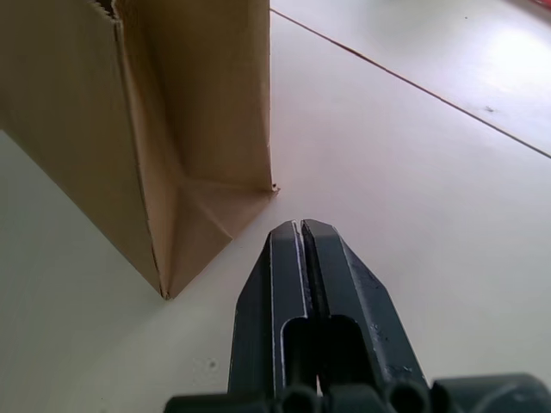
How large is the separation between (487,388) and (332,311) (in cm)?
2.5

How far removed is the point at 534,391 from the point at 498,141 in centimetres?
23.0

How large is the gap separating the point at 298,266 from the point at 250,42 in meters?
0.065

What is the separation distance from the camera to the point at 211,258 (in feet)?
0.502

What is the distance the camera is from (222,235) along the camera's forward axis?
0.155 metres

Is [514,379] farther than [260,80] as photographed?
No

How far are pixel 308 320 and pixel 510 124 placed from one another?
258 mm

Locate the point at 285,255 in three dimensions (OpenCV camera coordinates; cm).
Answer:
(0.3, 1.0, 7.5)

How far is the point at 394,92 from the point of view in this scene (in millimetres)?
242

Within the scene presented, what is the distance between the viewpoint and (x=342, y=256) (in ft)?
0.239

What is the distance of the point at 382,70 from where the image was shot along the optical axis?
252 millimetres

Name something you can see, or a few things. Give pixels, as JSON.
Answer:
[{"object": "paper bag", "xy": [154, 112]}]

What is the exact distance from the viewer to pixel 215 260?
154mm

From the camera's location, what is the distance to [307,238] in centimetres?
8.0

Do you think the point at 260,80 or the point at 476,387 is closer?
the point at 476,387

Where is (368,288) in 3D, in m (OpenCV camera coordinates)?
(0.019, 0.016, 0.067)

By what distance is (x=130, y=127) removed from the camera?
7.9 cm
